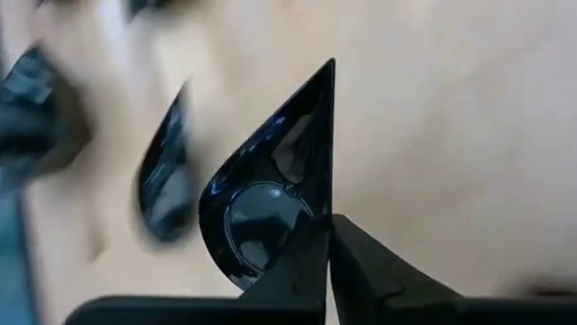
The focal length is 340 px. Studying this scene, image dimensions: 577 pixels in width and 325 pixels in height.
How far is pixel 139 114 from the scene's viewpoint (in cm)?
23.0

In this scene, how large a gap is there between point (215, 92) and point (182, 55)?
4.1 centimetres

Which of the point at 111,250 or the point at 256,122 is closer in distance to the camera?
the point at 256,122

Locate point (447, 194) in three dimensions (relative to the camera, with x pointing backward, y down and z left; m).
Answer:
(-0.135, 0.013, -0.065)

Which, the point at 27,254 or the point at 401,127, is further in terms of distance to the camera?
the point at 27,254

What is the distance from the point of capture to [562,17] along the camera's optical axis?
124 millimetres

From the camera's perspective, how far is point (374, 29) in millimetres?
158

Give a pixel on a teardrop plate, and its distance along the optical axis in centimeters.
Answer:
[265, 179], 11.6 centimeters

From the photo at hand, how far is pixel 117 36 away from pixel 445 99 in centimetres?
23.3

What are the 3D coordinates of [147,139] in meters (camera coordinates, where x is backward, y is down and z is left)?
(-0.224, -0.015, 0.094)

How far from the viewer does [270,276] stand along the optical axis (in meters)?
0.065

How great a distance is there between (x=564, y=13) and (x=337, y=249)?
0.125 metres

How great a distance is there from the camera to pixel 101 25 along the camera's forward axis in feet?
0.866

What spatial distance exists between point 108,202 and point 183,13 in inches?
5.47

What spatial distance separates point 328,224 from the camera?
0.097 metres

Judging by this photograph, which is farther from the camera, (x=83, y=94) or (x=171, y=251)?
(x=83, y=94)

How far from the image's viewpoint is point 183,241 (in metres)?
0.198

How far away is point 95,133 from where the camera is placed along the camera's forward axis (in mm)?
252
